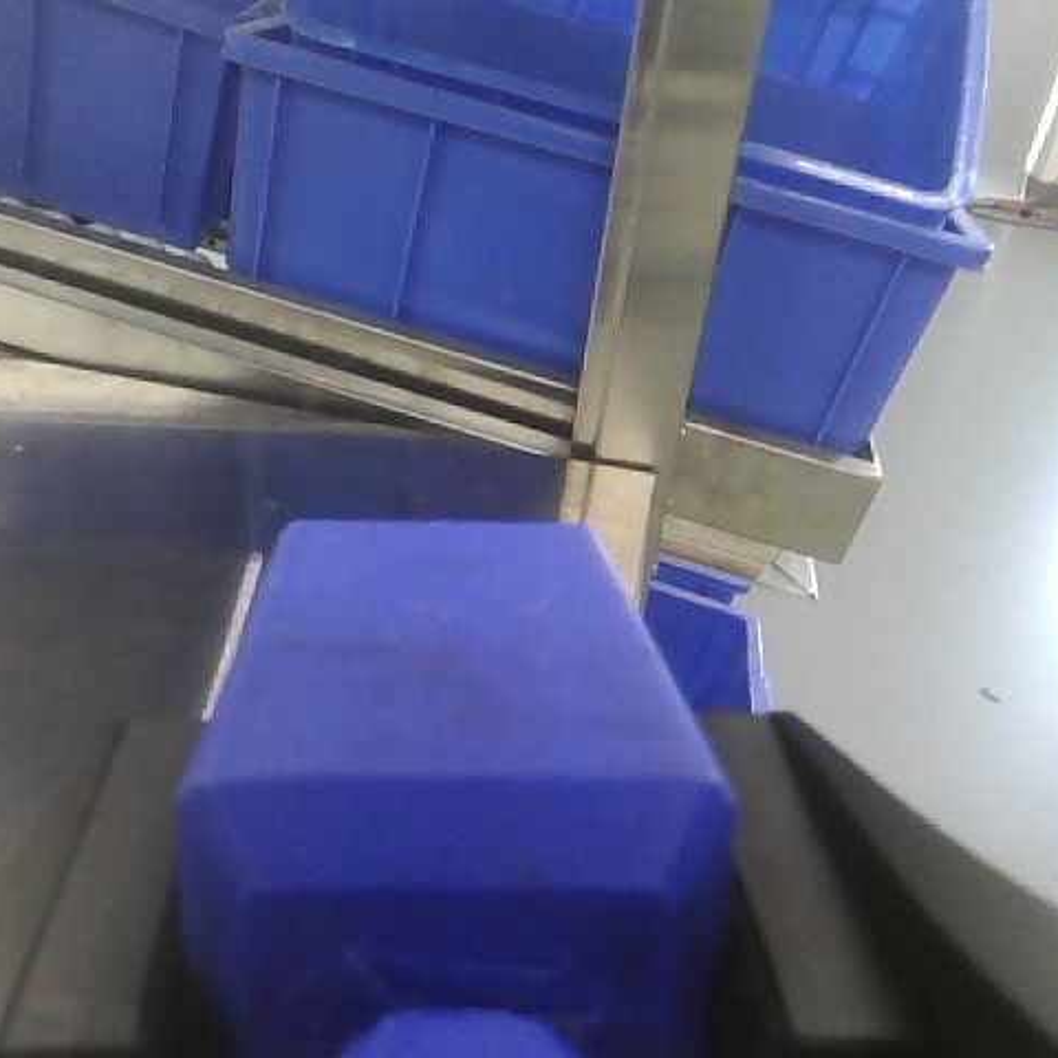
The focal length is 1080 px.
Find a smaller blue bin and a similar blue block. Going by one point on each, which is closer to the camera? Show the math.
Smaller blue bin: at (708, 640), depth ≈ 116.6 cm
Similar blue block: at (455, 803), depth ≈ 7.7 cm
Comparison: 7.7 < 116.6
Answer: similar blue block
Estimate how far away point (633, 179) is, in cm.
57.2
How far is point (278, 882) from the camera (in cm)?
7.6
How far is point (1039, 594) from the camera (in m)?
1.952
